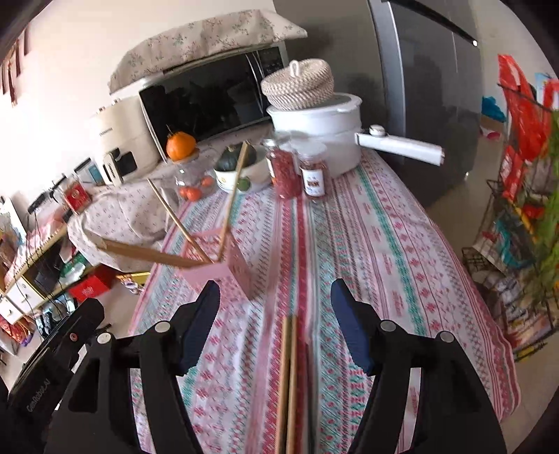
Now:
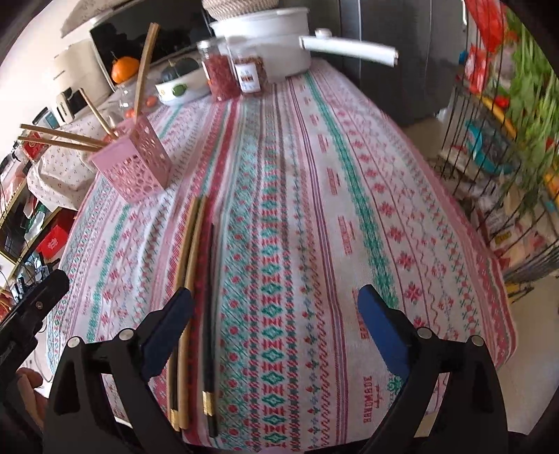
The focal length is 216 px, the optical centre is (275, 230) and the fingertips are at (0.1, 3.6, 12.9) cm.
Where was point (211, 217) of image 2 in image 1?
[304, 337]
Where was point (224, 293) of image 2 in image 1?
[322, 397]
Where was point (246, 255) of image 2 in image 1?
[337, 369]
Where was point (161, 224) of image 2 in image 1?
[254, 336]
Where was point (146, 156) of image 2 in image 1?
[236, 274]
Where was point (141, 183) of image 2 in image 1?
[229, 296]
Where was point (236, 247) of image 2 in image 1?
[329, 363]
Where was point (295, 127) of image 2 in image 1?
[362, 243]
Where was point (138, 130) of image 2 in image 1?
[230, 252]
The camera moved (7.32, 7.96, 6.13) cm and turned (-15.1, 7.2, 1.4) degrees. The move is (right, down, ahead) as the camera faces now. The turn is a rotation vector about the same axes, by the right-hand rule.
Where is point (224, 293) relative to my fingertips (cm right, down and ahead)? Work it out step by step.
Match in image 1: (322, 397)
Lens distortion: too large to triangulate
Estimated depth ≈ 17.1 cm
Right of the camera ≈ -4.3 cm
Down from the camera ≈ 5.3 cm
From the fingertips = (right, down, depth) - fingertips = (-4.3, 5.3, 17.1) - (0.1, 3.6, 12.9) = (-4.4, 1.7, 4.2) cm
Between the fingers? no
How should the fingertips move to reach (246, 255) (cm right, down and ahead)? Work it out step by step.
Match in image 1: (337, 369)
Lens distortion: too large to triangulate
Estimated depth ≈ 18.9 cm
Right of the camera = (x - centre x) * depth / focal length = (246 - 275) * 18.9 / 216 = -2.5 cm
Down from the camera = (y - centre y) * depth / focal length = (255 - 230) * 18.9 / 216 = 2.2 cm
From the fingertips = (right, down, depth) - fingertips = (-2.5, 2.2, 18.9) - (0.1, 3.6, 12.9) = (-2.6, -1.4, 6.0) cm
Between the fingers? no
